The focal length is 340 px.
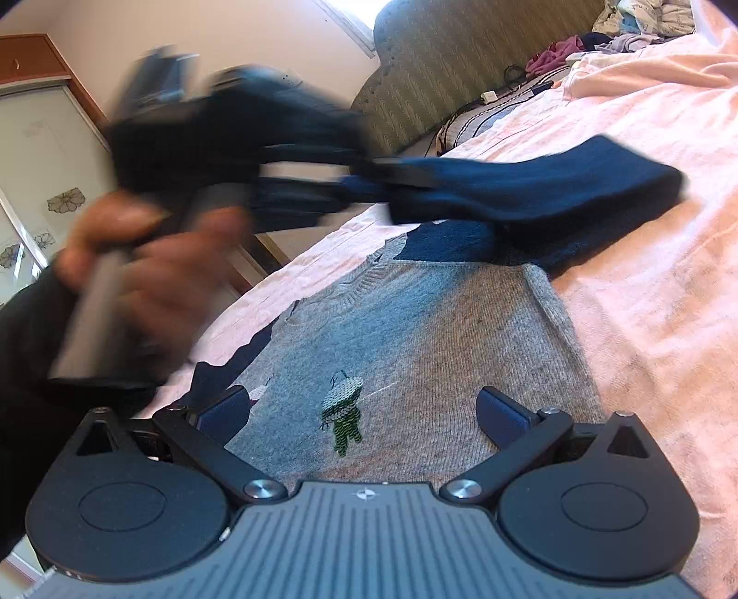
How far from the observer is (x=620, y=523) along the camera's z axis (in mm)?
38

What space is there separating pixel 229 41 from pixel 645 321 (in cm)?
166.3

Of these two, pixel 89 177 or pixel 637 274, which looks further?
pixel 89 177

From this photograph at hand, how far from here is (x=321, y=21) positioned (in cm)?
102.2

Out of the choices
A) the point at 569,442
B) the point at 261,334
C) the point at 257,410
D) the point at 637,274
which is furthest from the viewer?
the point at 261,334

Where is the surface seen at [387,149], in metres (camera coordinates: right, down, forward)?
(0.089, -0.622, 1.244)

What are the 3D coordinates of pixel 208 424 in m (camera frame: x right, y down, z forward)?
(-0.048, 0.036, 0.094)

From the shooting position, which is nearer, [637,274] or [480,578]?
[480,578]

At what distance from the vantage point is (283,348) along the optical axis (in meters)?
0.363

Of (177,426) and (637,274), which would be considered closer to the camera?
(177,426)

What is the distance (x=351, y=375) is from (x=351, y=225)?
44.9 centimetres

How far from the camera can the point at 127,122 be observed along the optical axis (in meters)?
0.114

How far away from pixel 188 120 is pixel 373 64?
1328 millimetres

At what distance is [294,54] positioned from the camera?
3.604 ft

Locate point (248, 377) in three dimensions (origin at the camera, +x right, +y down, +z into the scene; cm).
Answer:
(-13.2, 7.9, 37.1)

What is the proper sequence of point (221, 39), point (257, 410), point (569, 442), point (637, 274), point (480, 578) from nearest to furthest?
point (480, 578)
point (569, 442)
point (637, 274)
point (257, 410)
point (221, 39)

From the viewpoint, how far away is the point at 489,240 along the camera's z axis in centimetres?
22.5

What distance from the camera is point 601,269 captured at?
5.53 inches

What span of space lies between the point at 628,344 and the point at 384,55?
1.362 metres

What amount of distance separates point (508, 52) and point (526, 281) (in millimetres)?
1367

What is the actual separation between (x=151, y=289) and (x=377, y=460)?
12.7cm

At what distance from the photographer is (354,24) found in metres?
1.026

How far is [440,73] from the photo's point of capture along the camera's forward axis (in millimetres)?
1061
